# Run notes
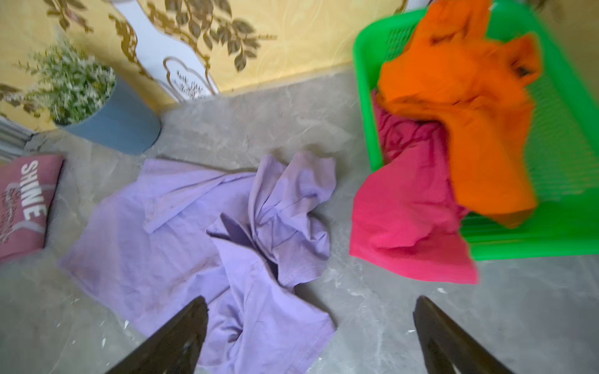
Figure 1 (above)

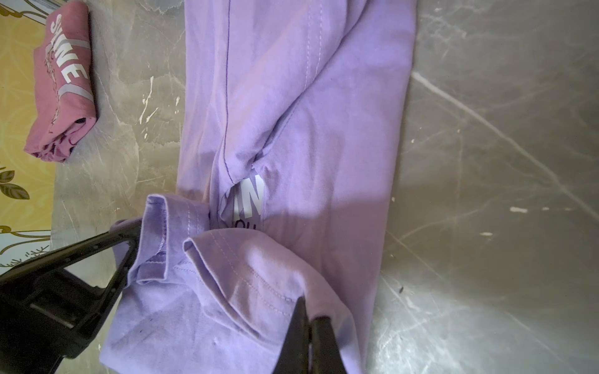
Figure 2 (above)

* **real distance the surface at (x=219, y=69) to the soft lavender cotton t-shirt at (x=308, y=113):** 4.2 inches
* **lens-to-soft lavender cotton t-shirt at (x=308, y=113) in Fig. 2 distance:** 5.7 inches
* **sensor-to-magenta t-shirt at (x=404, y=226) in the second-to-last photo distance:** 9.3 inches
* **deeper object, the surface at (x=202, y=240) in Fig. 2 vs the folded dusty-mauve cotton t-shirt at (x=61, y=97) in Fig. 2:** the folded dusty-mauve cotton t-shirt at (x=61, y=97) in Fig. 2
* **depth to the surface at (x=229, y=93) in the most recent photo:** 7.2 inches
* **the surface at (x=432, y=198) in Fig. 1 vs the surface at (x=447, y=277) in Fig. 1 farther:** the surface at (x=432, y=198) in Fig. 1
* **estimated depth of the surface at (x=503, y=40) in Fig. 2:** 4.4 inches
